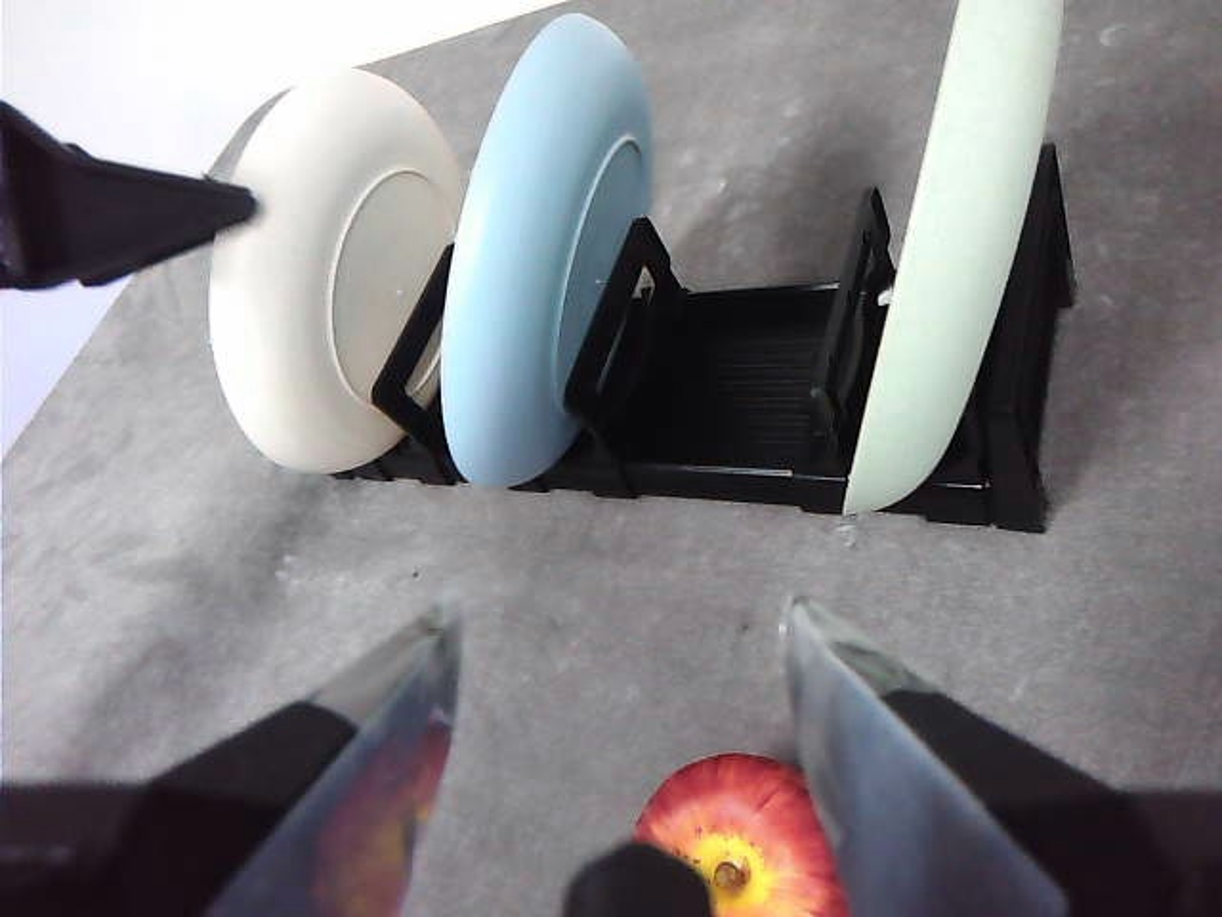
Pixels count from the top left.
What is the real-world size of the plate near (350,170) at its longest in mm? 188
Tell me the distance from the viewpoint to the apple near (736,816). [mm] 252
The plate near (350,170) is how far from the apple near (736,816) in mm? 315
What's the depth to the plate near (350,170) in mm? 391
